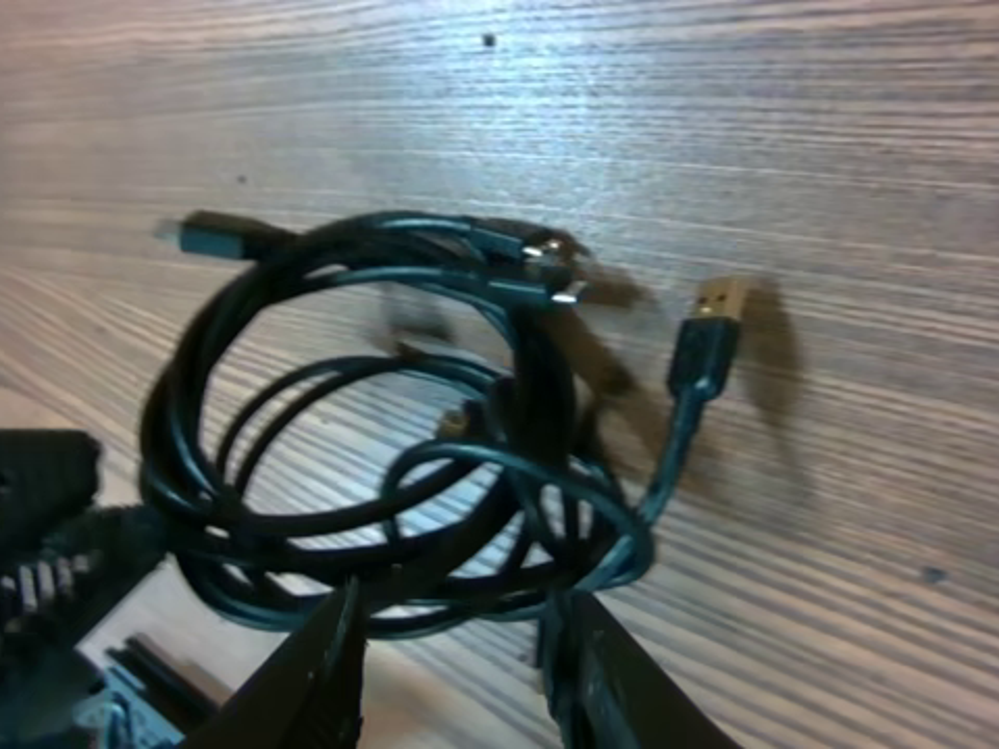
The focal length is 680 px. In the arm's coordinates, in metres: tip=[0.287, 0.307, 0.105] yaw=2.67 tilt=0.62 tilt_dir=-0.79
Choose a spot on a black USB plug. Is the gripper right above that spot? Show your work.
Black USB plug: pixel (708, 331)
Where the gripper would land: (676, 437)
Gap right in the image ~ 0.006 m
Gap up in the image ~ 0.028 m
Image right, in the arm's axes = (cos(yaw), sin(yaw)) = (cos(2.67), sin(2.67)) = (-0.891, 0.454)
Image up, in the arm's axes = (-sin(yaw), cos(yaw)) = (-0.454, -0.891)
Move = gap right * image right + gap up * image up = 0.006 * (-0.891, 0.454) + 0.028 * (-0.454, -0.891) = (-0.018, -0.022) m
Target = tip + move = (0.287, 0.307) + (-0.018, -0.022) = (0.269, 0.285) m
Length of the move = sqrt((-0.018)**2 + (-0.022)**2) = 0.028 m
Lined up (within 0.02 m)? 0.028 >= 0.02, so no
